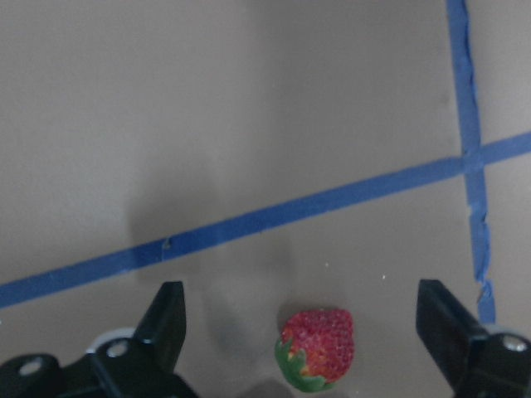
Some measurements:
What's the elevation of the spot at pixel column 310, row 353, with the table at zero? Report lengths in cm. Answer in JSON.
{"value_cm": 2.5}
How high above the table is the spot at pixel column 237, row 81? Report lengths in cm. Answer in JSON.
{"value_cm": 0.0}
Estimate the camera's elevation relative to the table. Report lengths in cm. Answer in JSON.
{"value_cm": 15.5}
